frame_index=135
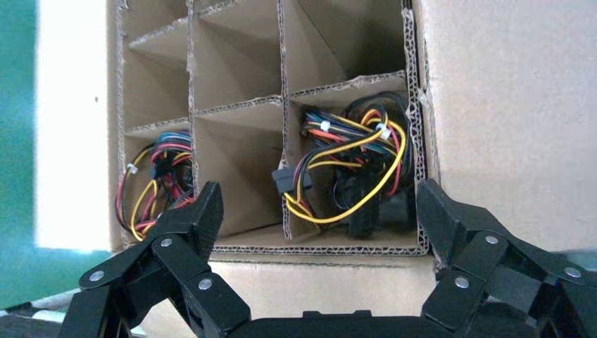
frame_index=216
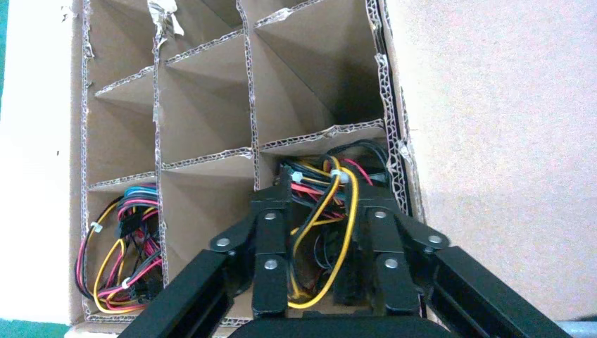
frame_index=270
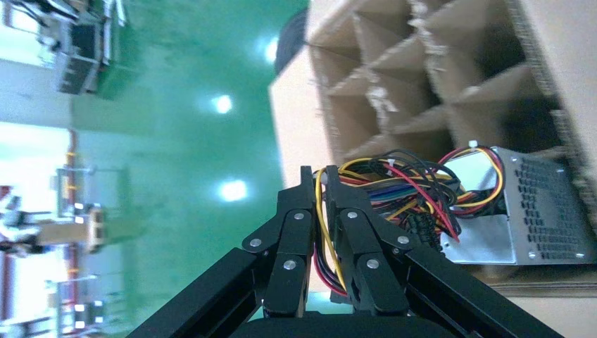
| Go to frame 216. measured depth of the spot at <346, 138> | 8.0 inches. |
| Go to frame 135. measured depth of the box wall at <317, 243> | 8.7 inches. |
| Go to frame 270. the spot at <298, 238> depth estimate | 4.3 inches. |
